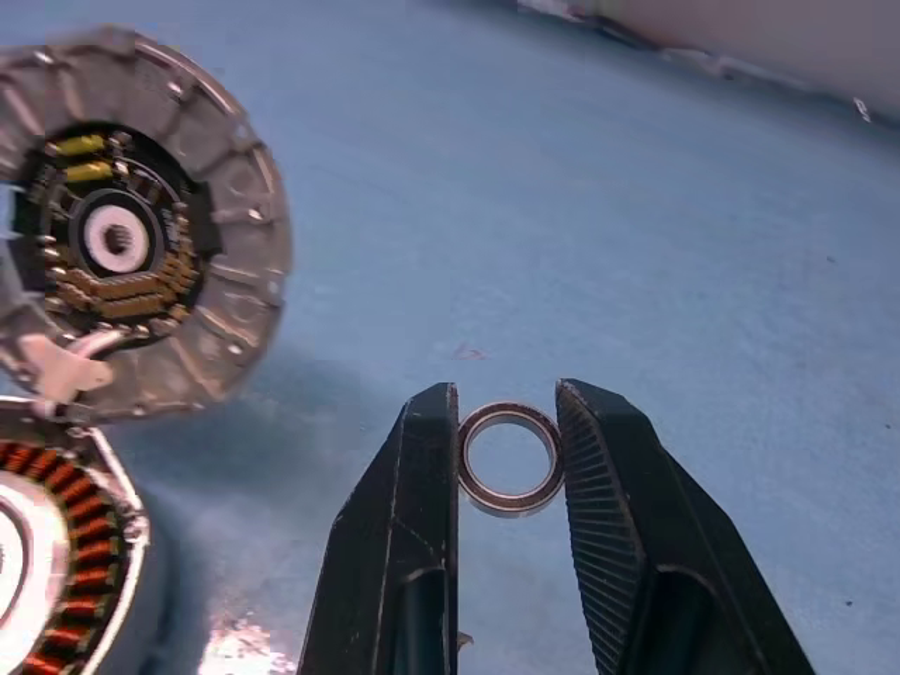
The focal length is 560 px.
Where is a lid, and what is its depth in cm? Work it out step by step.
Location: (148, 252)
Opposite edges: (145, 38), (145, 415)
Size in pixels = 415 − 38 = 377 px
True size ≈ 9.0 cm
Depth = focal length × true size ÷ size in pixels = 560 × 9.0 ÷ 377 = 13.4 cm
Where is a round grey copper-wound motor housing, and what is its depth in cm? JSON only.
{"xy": [104, 78], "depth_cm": 12.7}
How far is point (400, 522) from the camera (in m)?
0.07
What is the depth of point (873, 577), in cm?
20.2
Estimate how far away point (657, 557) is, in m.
0.06
